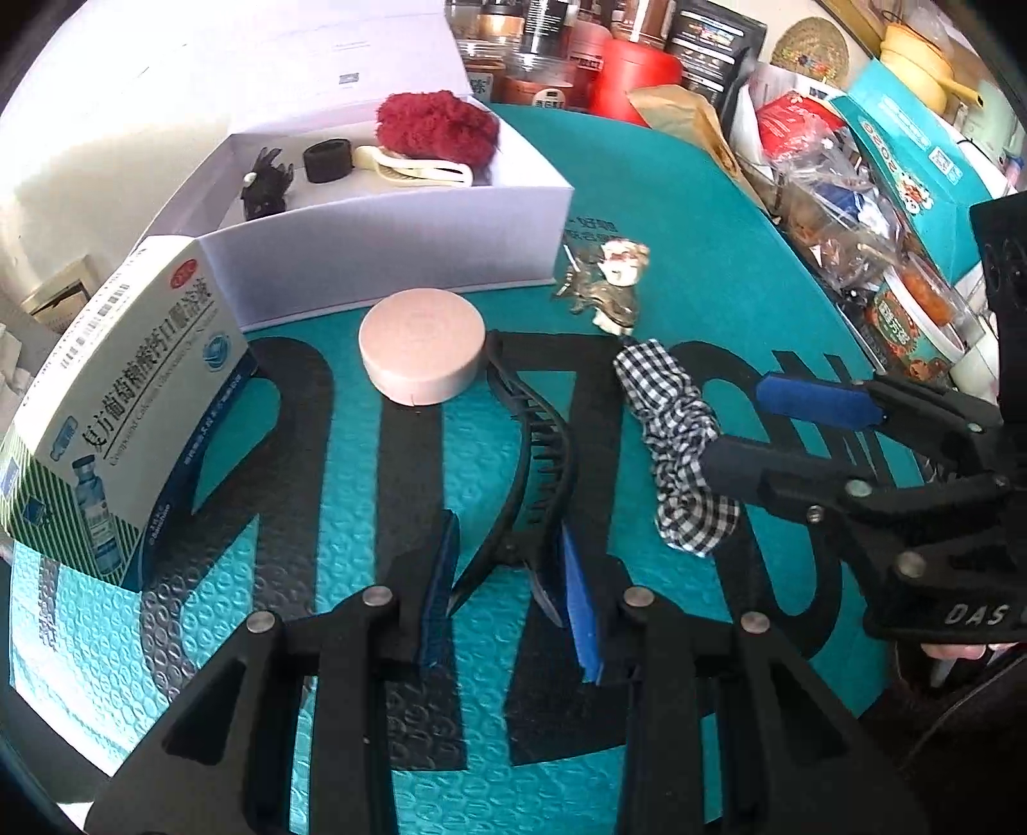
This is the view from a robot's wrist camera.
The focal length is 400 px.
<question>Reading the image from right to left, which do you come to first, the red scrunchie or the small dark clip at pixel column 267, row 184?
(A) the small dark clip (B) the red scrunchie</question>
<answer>B</answer>
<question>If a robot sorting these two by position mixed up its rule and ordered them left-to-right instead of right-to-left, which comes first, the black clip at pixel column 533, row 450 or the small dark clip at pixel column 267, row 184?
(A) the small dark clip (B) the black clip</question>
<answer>A</answer>
